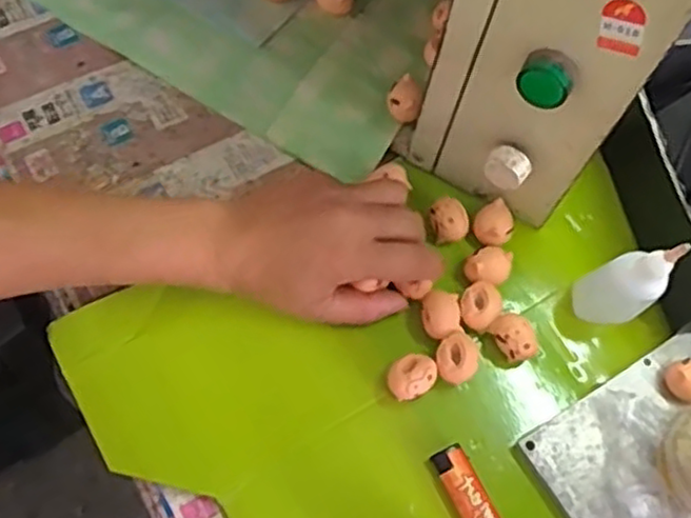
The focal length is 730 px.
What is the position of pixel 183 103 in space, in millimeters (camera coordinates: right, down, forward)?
(-117, -112, 526)

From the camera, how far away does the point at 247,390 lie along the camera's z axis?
0.439 meters

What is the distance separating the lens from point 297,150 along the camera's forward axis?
51.0 centimetres

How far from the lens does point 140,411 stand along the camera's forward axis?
0.430m

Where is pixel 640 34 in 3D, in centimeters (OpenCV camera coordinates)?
(13.6, -10.4, 33.4)

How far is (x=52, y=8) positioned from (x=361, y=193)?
303mm

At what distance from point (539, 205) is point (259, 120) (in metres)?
0.203

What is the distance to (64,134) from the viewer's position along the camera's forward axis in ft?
1.673

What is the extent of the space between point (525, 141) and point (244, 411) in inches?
9.13

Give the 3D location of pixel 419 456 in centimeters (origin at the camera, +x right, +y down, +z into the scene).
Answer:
(4.4, 11.7, 42.8)

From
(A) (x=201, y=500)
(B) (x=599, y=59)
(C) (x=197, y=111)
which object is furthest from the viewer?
(C) (x=197, y=111)

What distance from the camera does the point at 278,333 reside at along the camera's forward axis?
0.450 meters

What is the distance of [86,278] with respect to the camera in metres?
0.412

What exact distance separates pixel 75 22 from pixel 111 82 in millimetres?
62

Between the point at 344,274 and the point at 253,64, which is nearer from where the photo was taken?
the point at 344,274

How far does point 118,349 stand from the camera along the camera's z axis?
44.1cm

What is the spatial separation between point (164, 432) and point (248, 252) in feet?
0.383

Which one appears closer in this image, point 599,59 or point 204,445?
point 599,59

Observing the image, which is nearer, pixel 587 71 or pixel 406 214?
pixel 587 71

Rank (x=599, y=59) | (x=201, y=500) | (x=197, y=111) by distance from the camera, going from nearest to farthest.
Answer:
(x=599, y=59)
(x=201, y=500)
(x=197, y=111)

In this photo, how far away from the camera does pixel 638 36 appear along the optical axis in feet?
1.098

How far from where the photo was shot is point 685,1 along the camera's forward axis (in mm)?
309

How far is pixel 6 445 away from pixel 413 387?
78.6 cm
